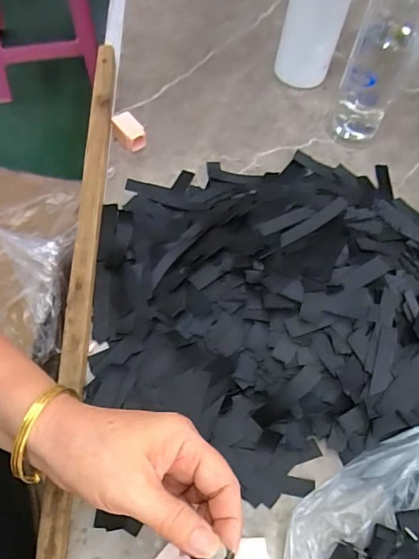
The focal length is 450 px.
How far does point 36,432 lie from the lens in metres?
0.228

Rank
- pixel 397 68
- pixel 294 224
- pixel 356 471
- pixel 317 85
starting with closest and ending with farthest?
1. pixel 356 471
2. pixel 294 224
3. pixel 397 68
4. pixel 317 85

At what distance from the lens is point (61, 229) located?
71.6 cm

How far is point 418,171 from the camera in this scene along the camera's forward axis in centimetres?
55.1

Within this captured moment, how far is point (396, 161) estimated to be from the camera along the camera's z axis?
1.832ft

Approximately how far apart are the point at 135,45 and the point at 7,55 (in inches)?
41.48

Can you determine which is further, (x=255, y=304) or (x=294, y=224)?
(x=294, y=224)

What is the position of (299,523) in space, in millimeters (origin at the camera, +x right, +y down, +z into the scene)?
(69, 189, 324)

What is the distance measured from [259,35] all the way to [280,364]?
500 mm

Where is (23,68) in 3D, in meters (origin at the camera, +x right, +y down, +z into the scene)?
(-0.582, -0.632, 1.500)

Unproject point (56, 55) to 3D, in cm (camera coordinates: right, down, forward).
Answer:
(-47.7, -66.6, 149.8)

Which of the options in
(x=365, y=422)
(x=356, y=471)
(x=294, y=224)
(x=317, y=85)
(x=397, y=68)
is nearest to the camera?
(x=356, y=471)

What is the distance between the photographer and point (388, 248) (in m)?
0.441

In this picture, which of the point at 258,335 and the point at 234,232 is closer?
the point at 258,335

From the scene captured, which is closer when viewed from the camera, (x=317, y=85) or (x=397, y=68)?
(x=397, y=68)

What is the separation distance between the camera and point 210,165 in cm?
52.8

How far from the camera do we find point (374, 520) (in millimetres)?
331

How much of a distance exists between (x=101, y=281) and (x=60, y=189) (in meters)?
0.382

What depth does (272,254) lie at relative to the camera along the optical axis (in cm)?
37.9

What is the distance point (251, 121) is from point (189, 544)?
485mm

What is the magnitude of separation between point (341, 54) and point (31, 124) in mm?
1295

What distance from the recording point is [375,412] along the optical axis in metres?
0.341

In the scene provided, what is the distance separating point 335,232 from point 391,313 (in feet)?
0.281
